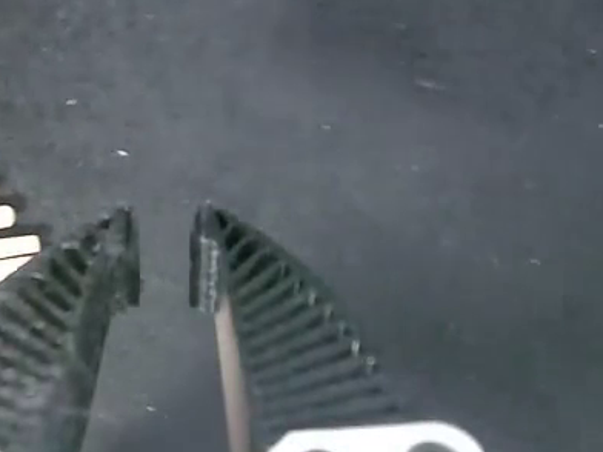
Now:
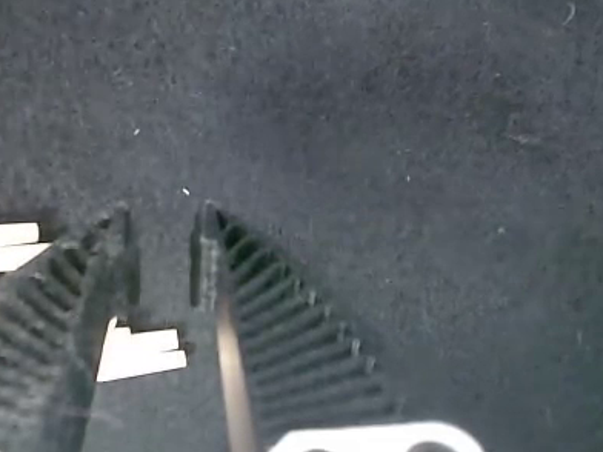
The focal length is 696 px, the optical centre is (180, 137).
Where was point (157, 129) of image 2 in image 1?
[92, 98]
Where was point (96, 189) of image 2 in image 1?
[40, 156]
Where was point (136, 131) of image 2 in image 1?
[71, 101]
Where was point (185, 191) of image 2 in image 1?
[123, 153]
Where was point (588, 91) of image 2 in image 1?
[484, 32]
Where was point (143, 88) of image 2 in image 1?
[73, 61]
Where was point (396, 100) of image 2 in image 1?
[307, 54]
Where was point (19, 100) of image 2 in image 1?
out of view
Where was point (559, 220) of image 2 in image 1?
[463, 151]
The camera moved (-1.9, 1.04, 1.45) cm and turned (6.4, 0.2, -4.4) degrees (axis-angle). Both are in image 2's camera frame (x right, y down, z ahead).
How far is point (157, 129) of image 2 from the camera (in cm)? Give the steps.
Same point in image 1: (92, 98)
Lens distortion: small
With the camera's turn undone = (92, 98) rotated by (-6.4, -0.2, 4.4) degrees = (90, 169)
Shift in x = 90 - 157 = -67 px
Pixels from centre = 90 - 180 = -90 px
Depth = (focal length * move right - pixels from centre * move ahead) / shift = (696 * (-1.9) - (-90) * 1.45) / (-67) = (-1322.4 - (-130.5)) / (-67) = -1191.9 / (-67) = 17.8 cm
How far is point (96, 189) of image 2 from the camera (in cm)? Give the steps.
Same point in image 1: (40, 156)
Lens distortion: small
With the camera's turn undone = (40, 156) rotated by (-6.4, -0.2, 4.4) degrees = (32, 223)
Shift in x = 32 - 96 = -64 px
Pixels from centre = 32 - 180 = -148 px
Depth = (focal length * move right - pixels from centre * move ahead) / shift = (696 * (-1.9) - (-148) * 1.45) / (-64) = (-1322.4 - (-214.6)) / (-64) = -1107.8 / (-64) = 17.3 cm
